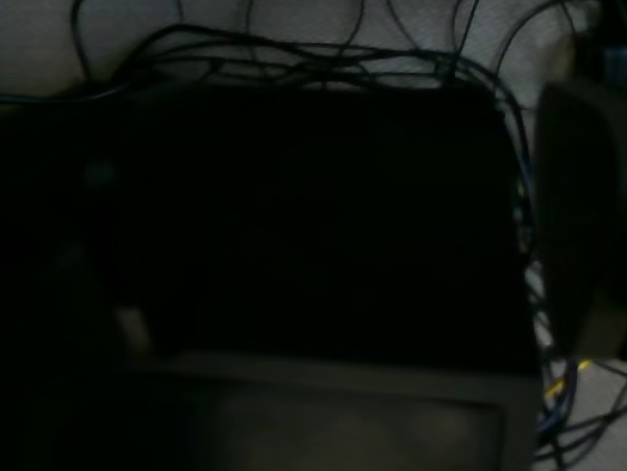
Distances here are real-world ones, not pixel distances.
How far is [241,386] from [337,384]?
4.4 centimetres

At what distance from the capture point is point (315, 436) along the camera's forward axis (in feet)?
0.977

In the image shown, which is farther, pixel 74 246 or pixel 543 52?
pixel 543 52

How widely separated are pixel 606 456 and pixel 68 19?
0.817 metres

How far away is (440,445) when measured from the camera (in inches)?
11.12

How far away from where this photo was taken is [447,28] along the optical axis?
0.666 m

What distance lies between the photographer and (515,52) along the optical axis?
0.658 metres

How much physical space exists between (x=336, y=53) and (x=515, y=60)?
0.197m

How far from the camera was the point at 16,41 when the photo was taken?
0.802 m

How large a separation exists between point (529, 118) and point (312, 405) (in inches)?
19.66

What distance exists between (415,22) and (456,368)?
1.629 ft

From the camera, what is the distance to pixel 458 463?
0.283 metres

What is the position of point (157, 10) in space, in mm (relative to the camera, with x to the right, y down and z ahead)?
(-175, -257, 740)

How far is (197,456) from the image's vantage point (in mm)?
318

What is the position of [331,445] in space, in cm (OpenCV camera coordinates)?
(0.9, 9.1, 29.7)

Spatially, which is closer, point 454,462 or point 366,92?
point 454,462

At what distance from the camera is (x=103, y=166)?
8.7 cm

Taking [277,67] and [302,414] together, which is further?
[277,67]

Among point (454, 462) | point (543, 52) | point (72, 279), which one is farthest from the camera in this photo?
point (543, 52)

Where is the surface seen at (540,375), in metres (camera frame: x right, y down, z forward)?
(0.092, 0.056, 0.260)

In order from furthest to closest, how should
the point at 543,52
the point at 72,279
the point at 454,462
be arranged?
the point at 543,52
the point at 454,462
the point at 72,279

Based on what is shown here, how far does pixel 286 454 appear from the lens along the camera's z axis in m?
0.305

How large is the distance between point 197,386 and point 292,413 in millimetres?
44
